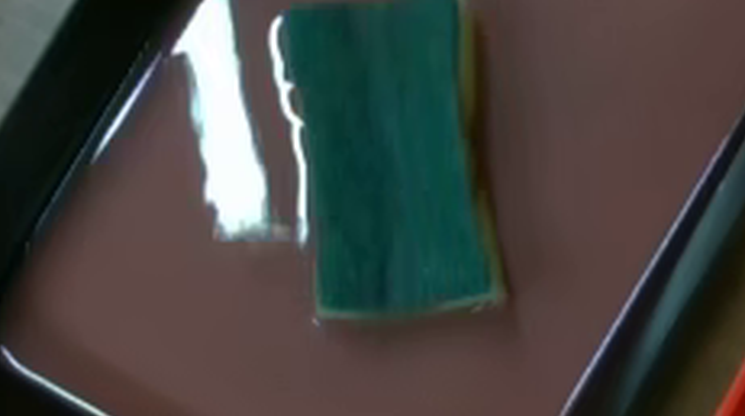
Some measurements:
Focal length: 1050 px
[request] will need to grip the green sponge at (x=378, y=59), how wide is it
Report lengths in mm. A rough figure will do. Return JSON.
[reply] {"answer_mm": 46}
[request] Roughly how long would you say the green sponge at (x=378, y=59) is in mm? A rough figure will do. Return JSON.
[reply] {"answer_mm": 88}
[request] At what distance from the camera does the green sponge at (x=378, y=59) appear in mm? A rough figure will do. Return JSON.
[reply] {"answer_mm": 294}
